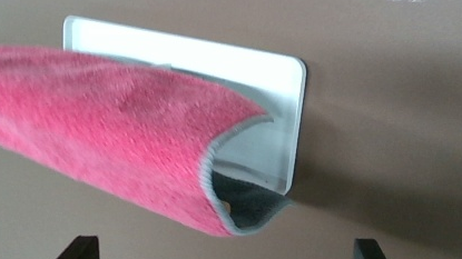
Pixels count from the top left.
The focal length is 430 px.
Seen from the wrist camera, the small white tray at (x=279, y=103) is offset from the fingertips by 1.1 in to the right.
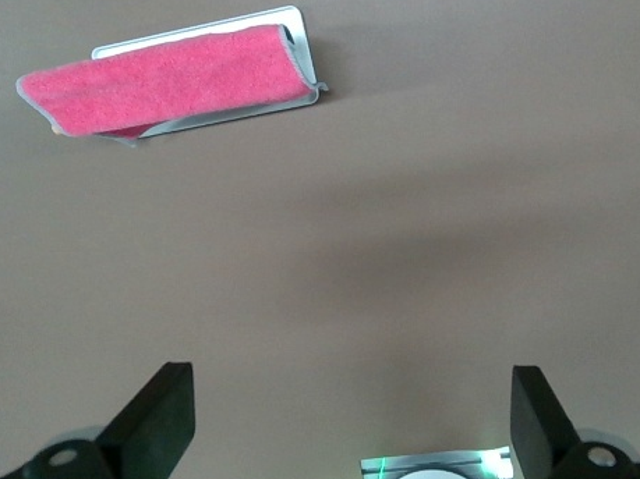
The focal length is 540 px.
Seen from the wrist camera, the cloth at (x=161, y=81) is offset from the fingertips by 7.5 in to the left.
